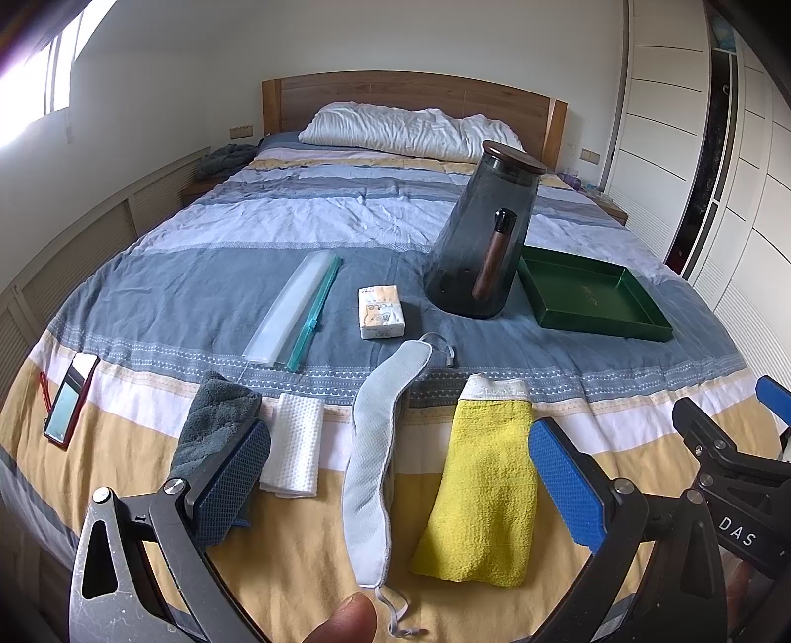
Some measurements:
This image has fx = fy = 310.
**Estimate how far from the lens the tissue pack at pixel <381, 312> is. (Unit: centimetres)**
37.6 centimetres

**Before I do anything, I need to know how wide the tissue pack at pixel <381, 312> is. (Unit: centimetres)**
5.4 centimetres

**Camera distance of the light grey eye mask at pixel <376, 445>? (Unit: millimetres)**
235 millimetres

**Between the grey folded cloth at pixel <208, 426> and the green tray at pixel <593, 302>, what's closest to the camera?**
The grey folded cloth

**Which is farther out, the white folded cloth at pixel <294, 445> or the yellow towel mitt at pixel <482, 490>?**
The white folded cloth

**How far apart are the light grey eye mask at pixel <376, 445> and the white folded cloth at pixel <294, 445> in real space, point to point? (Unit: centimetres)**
8.3 centimetres

